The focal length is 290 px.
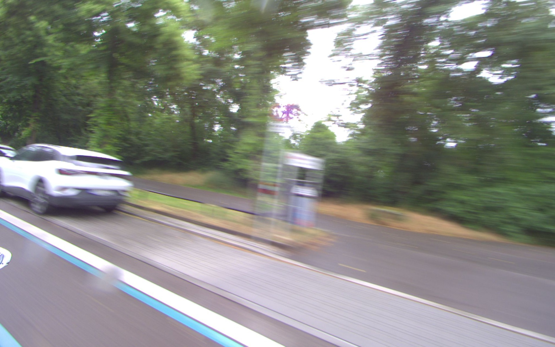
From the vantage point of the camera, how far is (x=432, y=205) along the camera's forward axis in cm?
1190

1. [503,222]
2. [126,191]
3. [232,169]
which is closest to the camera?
[126,191]

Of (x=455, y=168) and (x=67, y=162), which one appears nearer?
(x=67, y=162)

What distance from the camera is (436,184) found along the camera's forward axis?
449 inches

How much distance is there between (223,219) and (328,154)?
21.2 feet

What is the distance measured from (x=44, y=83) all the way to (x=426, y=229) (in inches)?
783

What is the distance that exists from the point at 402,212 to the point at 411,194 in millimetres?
3570

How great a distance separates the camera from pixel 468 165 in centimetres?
1194

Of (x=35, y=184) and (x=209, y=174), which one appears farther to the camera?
(x=209, y=174)

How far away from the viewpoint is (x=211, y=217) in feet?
25.8

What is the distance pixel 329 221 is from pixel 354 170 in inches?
148

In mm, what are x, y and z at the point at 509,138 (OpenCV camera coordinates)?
(10032, -1792, 12419)

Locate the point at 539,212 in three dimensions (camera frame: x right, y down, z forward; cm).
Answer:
(1003, 114, 1099)

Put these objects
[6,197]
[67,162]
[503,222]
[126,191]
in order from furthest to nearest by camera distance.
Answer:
[503,222], [6,197], [126,191], [67,162]

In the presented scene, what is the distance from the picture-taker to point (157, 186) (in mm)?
14892

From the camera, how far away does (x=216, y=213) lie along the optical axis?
328 inches

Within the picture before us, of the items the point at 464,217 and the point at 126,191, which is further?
the point at 464,217

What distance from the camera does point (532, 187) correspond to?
37.2ft

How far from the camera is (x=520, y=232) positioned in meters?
10.9

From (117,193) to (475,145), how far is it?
1492 centimetres

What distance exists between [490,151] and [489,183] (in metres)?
1.30

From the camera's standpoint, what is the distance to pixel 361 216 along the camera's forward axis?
36.6 feet

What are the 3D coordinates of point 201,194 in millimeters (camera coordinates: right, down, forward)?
(-3695, 598, 13636)
